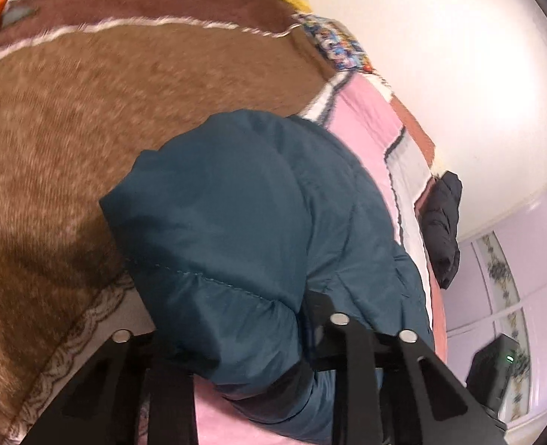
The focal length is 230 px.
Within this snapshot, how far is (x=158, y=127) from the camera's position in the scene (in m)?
0.167

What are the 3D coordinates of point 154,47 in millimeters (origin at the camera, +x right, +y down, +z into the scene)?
(-146, -219, 195)

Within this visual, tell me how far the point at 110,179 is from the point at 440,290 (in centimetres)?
122.6

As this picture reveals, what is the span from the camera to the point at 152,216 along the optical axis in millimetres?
70

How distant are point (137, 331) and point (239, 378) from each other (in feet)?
0.262

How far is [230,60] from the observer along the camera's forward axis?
0.310 meters

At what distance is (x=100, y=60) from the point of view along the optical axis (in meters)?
0.135

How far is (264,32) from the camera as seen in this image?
57.8 cm

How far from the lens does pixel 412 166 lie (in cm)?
101.7

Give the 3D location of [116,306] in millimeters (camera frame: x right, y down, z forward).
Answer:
(-90, 49, 103)

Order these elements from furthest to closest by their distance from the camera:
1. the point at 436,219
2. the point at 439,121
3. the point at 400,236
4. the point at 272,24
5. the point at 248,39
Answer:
the point at 439,121, the point at 436,219, the point at 272,24, the point at 400,236, the point at 248,39

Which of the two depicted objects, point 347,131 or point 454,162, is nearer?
point 347,131

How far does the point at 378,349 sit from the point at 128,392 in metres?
0.085

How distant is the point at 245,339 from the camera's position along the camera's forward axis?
6.9cm

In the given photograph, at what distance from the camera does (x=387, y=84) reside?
1048 millimetres

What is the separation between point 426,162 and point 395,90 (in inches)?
19.12

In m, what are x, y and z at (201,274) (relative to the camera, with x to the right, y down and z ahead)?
(-0.023, 0.017, 0.070)

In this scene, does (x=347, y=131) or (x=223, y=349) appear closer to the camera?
(x=223, y=349)

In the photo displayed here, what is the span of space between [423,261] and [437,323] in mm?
247

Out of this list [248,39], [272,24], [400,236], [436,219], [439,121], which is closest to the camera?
[248,39]

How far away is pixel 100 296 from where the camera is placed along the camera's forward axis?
9.8cm

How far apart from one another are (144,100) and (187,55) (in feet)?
0.435

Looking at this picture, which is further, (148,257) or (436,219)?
(436,219)
